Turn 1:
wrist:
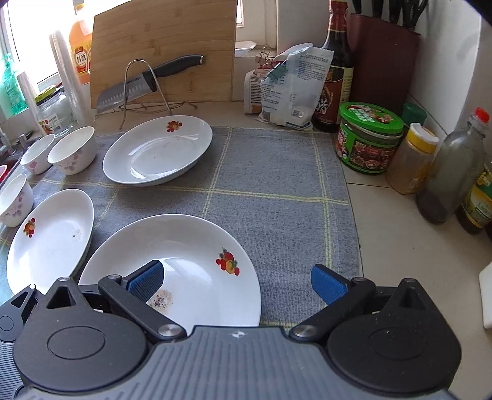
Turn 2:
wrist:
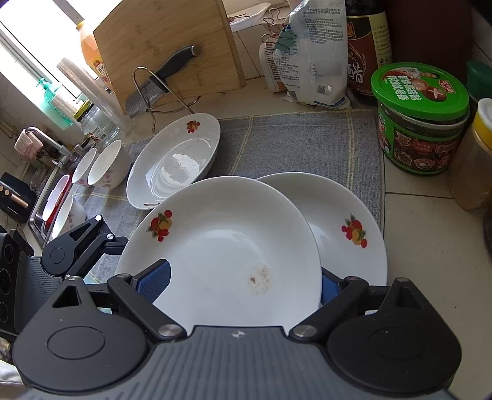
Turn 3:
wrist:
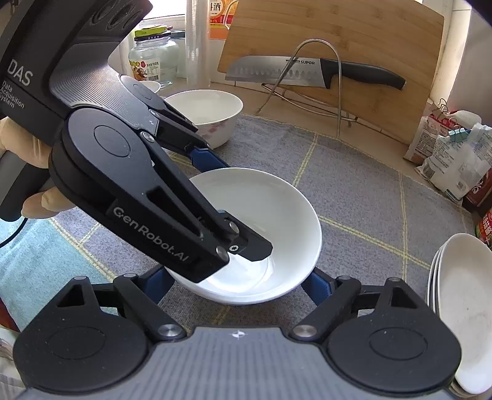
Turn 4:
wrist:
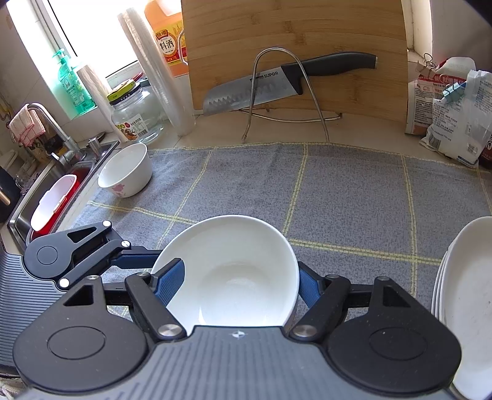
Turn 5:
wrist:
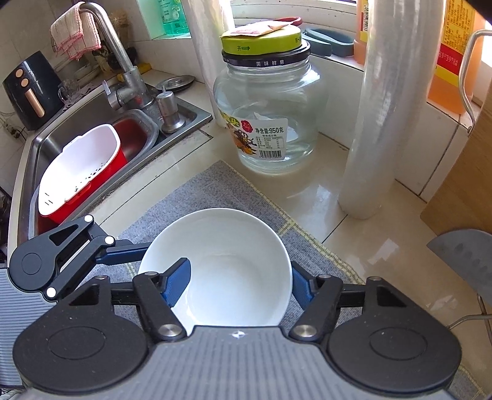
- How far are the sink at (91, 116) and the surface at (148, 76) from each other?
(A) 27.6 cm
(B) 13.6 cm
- A
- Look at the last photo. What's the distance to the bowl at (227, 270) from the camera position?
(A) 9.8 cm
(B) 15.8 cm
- B
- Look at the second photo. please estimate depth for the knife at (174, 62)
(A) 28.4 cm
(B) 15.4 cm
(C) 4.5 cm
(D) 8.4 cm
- A
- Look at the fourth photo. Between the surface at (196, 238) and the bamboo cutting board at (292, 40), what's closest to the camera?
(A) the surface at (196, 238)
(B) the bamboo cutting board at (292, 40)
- A
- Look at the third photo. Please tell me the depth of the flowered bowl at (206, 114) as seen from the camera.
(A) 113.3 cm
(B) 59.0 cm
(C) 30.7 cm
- C
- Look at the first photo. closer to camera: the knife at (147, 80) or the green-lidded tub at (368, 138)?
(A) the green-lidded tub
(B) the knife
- A
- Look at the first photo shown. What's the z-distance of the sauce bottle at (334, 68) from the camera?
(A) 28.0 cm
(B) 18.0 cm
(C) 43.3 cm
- A
